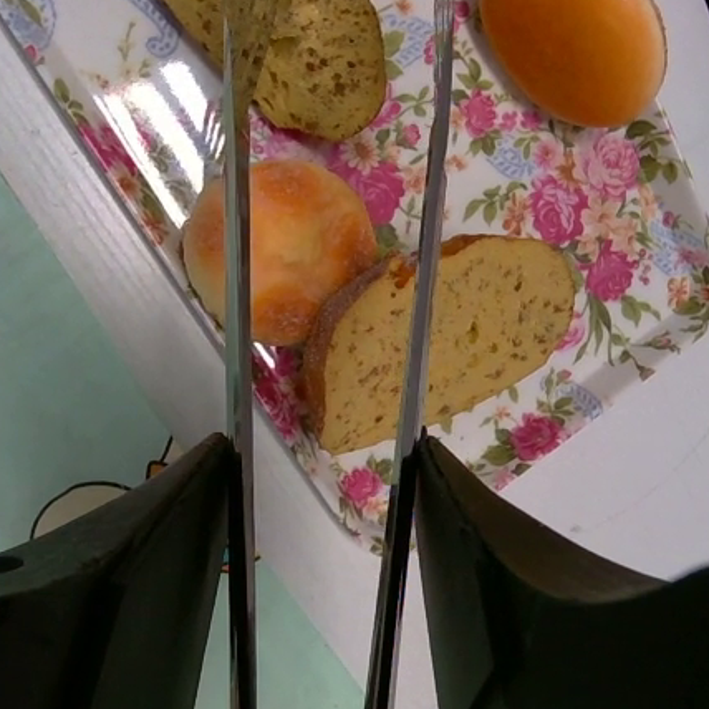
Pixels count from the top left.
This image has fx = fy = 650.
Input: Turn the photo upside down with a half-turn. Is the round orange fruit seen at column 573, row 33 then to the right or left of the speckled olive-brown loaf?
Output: Left
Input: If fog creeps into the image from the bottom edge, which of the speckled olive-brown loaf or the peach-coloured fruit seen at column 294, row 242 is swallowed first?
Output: The peach-coloured fruit
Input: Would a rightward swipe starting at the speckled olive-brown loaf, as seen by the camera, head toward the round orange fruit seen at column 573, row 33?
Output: Yes
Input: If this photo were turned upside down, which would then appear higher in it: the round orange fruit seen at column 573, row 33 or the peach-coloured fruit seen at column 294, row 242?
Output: The peach-coloured fruit
